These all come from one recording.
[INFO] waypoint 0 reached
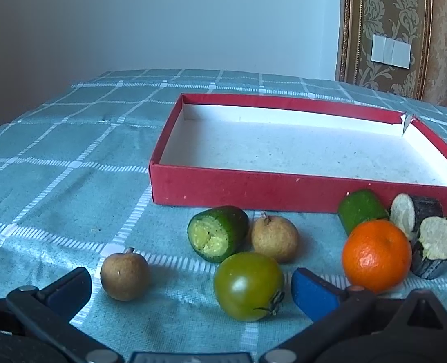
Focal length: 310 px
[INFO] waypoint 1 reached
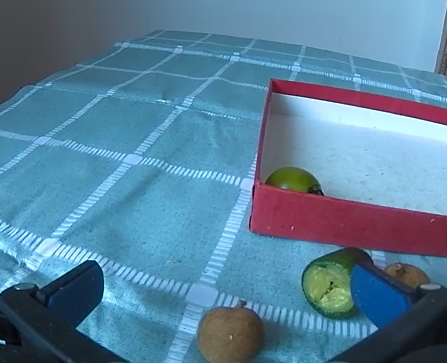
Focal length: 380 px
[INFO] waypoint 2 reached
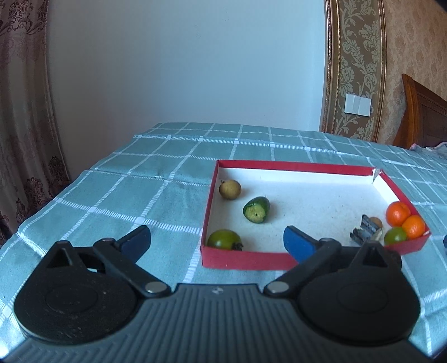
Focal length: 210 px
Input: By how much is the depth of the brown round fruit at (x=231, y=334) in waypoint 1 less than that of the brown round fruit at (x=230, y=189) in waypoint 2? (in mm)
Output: 155 millimetres
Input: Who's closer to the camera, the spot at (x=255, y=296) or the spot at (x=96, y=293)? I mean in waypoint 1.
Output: the spot at (x=96, y=293)
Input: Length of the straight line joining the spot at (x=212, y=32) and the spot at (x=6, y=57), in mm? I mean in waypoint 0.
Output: 642 millimetres
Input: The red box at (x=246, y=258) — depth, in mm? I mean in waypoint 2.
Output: 179 millimetres
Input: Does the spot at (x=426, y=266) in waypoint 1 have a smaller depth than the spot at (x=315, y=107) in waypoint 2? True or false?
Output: true
